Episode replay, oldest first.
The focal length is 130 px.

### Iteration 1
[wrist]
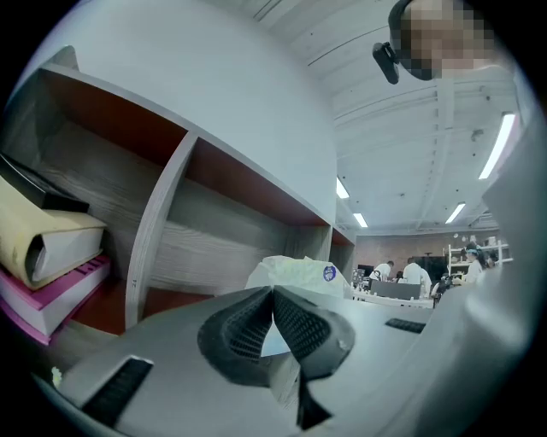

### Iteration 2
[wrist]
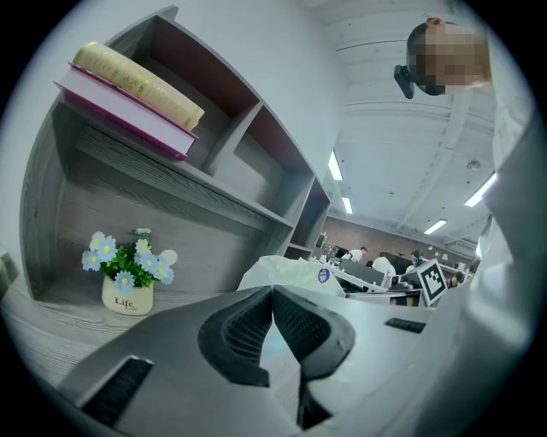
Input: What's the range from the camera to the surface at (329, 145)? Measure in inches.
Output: 31.8
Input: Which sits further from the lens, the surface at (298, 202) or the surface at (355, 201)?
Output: surface at (355, 201)
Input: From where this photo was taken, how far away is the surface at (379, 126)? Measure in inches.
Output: 53.1
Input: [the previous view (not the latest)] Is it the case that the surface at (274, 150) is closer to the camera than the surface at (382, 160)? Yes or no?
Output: Yes
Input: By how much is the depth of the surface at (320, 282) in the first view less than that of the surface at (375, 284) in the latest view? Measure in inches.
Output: 66.1
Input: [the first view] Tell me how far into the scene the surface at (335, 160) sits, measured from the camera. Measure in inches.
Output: 29.9
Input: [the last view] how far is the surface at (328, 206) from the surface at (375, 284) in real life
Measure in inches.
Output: 90.4
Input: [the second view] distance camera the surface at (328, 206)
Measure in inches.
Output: 25.8
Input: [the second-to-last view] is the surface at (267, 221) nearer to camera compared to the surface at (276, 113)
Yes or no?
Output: Yes
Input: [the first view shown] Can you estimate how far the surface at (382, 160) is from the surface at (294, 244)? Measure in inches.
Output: 97.2
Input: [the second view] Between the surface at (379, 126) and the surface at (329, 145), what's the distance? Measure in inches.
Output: 60.1
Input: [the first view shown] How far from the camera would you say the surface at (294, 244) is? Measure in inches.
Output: 13.9
